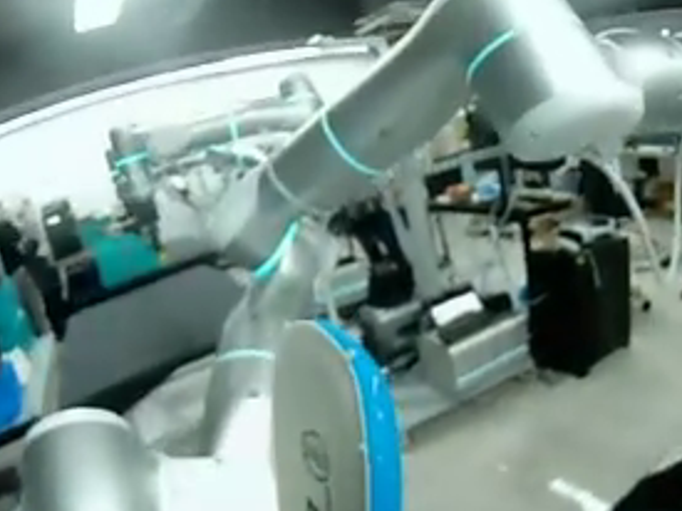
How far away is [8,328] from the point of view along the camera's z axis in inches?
63.73

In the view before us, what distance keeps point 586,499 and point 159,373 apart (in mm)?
1296

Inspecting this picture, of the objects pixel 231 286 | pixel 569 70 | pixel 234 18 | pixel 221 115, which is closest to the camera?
pixel 569 70

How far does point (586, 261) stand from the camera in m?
2.038

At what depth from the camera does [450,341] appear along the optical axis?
1.976m

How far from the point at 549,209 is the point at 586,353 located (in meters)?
0.660

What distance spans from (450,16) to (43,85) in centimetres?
545.0

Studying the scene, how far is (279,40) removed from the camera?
5.497 metres

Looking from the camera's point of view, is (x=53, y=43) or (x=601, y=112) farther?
(x=53, y=43)

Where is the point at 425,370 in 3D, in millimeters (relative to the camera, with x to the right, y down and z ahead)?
(359, 486, 2173)

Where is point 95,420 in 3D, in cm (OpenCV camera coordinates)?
(-18.5, 11.5, 34.7)

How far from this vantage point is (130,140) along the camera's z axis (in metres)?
1.376

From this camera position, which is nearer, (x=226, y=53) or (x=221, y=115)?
(x=221, y=115)

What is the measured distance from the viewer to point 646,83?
44.1 centimetres

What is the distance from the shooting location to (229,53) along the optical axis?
17.452 feet

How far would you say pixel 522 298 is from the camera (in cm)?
222.3

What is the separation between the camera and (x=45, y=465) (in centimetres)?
31.4

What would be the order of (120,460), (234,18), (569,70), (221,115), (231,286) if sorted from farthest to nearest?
1. (234,18)
2. (231,286)
3. (221,115)
4. (569,70)
5. (120,460)

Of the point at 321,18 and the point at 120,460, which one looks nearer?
the point at 120,460

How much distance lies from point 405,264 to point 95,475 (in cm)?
229.6

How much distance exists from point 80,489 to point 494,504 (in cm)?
146.7

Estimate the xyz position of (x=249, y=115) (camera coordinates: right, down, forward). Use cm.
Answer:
(-24.9, -38.9, 139.4)

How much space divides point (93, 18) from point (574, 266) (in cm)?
313.4
